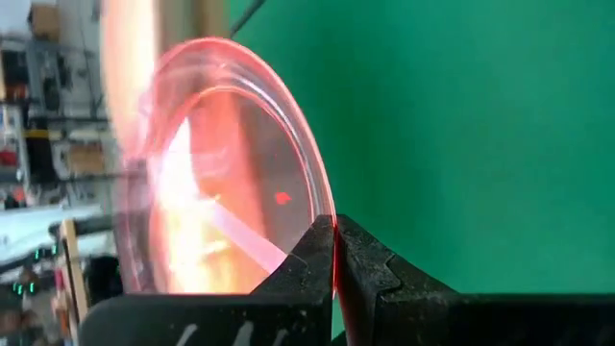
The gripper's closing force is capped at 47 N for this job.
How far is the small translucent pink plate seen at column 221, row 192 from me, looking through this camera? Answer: 16.7 cm
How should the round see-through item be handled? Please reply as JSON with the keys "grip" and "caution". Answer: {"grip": "hold it gently by the rim", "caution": "avoid squeezing hard or dropping it, as it may crack"}
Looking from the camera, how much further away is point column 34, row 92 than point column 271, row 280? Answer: 299.2 cm
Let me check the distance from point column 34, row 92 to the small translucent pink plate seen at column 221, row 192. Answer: 403.4 cm
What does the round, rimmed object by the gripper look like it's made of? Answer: It looks like clear or tinted plastic or glass, since light passes through it.
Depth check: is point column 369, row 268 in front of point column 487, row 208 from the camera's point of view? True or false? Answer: true
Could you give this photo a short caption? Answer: Gripper beside a glowing round object
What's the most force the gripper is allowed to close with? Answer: The gripper may close with at most 47 N.
